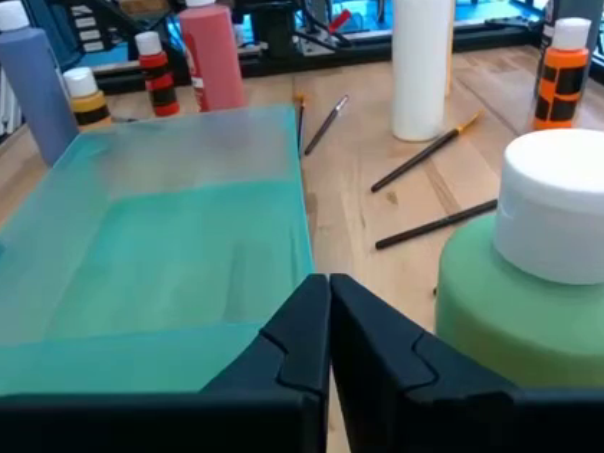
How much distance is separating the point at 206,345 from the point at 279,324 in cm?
12.4

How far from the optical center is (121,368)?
0.202m

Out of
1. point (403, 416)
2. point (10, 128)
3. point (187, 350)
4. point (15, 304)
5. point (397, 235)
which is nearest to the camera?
point (403, 416)

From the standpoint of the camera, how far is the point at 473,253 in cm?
10.3

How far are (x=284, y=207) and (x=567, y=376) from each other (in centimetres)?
31.0

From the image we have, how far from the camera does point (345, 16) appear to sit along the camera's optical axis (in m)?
0.692

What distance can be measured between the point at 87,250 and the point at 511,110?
43.9 centimetres

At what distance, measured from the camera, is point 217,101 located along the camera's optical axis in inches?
18.28

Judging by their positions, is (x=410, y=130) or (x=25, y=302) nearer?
(x=25, y=302)

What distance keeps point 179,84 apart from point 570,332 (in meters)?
0.693

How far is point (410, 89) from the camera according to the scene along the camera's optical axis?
435mm

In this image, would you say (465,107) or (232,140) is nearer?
(232,140)

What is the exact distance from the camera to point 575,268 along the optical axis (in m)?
0.088

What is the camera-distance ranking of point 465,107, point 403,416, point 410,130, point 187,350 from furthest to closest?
1. point 465,107
2. point 410,130
3. point 187,350
4. point 403,416

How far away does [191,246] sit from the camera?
1.171ft

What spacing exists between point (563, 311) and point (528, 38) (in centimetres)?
71.1

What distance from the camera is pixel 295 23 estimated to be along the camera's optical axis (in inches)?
26.37

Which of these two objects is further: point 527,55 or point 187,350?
point 527,55

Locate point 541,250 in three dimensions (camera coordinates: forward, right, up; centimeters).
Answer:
(9.0, 4.6, -0.5)

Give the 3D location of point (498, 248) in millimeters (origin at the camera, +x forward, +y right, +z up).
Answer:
(100, 41, -5)

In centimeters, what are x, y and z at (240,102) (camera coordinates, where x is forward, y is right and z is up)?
(48.0, -6.3, 12.8)

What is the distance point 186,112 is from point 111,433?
23.65 inches

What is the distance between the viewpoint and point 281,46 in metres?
0.670
